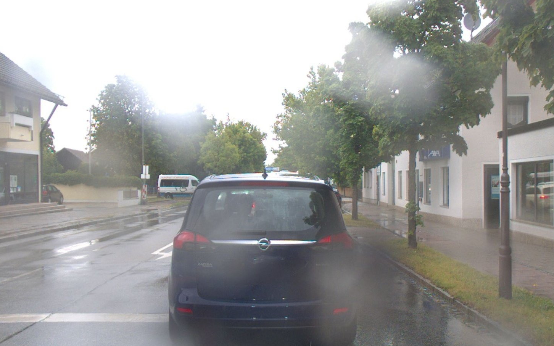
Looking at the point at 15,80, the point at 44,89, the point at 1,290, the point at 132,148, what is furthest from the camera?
the point at 132,148

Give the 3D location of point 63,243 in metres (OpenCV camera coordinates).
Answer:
(-5.91, 1.88, 17.28)

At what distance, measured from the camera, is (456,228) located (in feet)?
73.5

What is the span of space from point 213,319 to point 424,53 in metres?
9.05

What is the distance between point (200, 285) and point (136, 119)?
50.4 m

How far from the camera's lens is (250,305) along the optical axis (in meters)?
5.20

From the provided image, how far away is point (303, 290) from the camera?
526 centimetres

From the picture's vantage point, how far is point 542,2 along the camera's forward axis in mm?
5088

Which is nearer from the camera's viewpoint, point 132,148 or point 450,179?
point 450,179

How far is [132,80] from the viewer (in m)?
55.7

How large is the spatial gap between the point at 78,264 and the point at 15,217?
1856 centimetres

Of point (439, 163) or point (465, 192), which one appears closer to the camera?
point (465, 192)

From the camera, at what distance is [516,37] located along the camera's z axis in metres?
5.71

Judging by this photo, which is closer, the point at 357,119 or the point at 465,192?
the point at 465,192

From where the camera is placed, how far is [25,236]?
772 inches

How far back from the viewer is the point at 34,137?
35574mm

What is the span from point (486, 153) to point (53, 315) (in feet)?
61.6

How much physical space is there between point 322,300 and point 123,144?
4980 centimetres

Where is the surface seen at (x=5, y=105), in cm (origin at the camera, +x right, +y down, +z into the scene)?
(-1397, -330, 3220)

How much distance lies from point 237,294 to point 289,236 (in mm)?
646

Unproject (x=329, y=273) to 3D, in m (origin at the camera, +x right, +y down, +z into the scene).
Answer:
(0.46, 0.83, 5.30)

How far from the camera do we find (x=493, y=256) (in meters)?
13.4

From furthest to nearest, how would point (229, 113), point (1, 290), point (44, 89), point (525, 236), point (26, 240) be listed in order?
point (229, 113), point (44, 89), point (26, 240), point (525, 236), point (1, 290)
